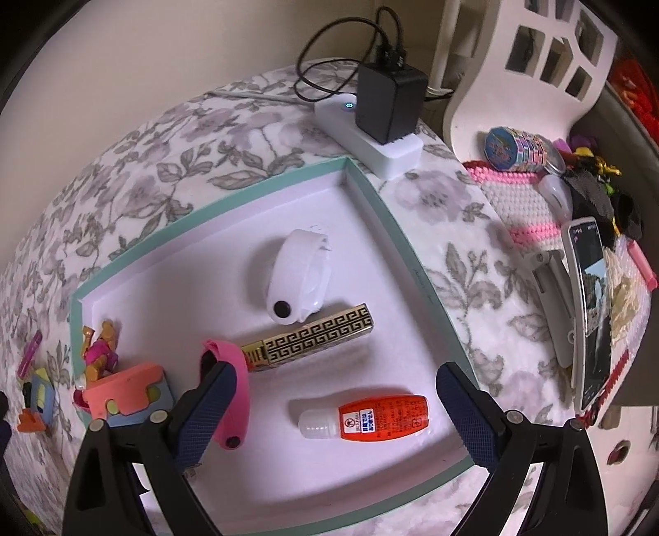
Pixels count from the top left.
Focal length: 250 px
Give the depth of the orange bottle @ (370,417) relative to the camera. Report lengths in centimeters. The depth is 12.8 cm.
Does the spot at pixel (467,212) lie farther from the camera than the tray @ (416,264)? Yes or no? yes
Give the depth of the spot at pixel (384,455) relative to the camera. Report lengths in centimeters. Depth: 13.8 cm.
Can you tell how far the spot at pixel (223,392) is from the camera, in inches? 3.6 in.
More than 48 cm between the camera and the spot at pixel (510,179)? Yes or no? no
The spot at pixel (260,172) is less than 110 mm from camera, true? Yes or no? no
